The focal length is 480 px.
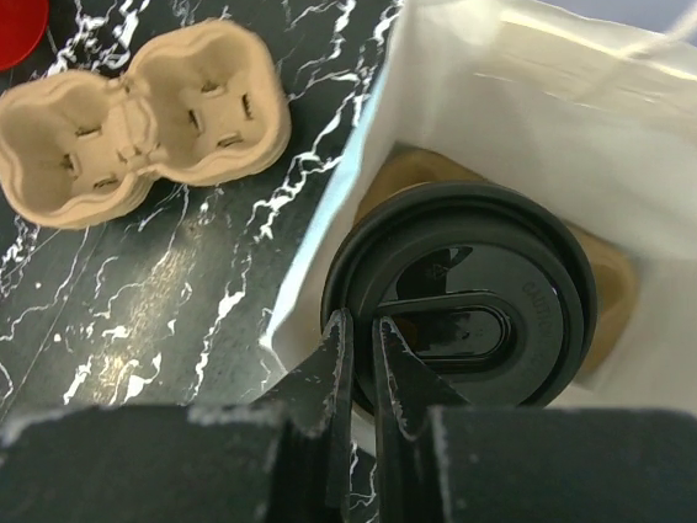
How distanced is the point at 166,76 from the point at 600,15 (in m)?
0.338

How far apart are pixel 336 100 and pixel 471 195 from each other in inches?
11.50

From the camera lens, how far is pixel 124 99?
353 mm

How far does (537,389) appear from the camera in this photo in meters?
0.149

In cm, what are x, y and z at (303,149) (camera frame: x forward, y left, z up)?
(40.9, 3.8, 9.5)

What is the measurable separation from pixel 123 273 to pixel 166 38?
19.8cm

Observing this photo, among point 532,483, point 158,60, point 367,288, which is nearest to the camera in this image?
point 532,483

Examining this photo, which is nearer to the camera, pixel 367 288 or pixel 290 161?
pixel 367 288

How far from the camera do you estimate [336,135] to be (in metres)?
0.406

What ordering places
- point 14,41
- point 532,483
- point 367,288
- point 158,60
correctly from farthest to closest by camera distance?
point 14,41 > point 158,60 > point 367,288 > point 532,483

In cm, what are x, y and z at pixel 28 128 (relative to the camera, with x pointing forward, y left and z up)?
(37.3, 24.3, 10.1)

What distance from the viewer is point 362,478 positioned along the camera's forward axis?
411mm

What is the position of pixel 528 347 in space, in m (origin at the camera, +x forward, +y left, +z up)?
(0.144, -0.055, -0.026)

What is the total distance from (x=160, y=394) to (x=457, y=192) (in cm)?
36.8

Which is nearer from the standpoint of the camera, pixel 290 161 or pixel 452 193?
pixel 452 193

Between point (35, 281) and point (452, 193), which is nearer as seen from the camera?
point (452, 193)

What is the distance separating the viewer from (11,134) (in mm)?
364

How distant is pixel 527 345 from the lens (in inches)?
5.67

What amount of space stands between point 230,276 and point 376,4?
26.1cm

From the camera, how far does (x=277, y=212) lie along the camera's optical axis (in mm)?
412

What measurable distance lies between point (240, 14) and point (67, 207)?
0.212 meters

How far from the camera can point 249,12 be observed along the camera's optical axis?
0.409m

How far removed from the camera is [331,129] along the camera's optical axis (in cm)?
40.6
